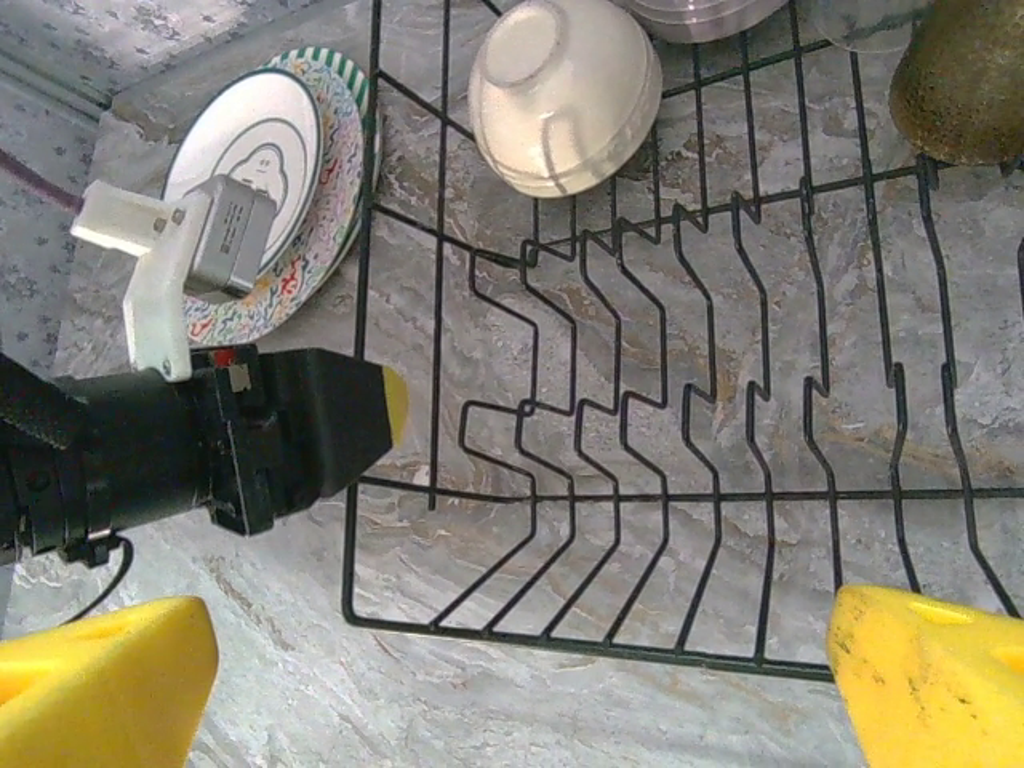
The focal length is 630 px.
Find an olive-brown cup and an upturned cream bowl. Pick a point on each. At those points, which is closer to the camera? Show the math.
Olive-brown cup: at (960, 82), depth ≈ 23.8 cm
Upturned cream bowl: at (564, 95), depth ≈ 32.1 cm
Depths: 23.8 < 32.1
Closer: olive-brown cup
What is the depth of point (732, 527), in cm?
31.8
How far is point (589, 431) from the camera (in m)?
0.365
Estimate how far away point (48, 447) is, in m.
0.190
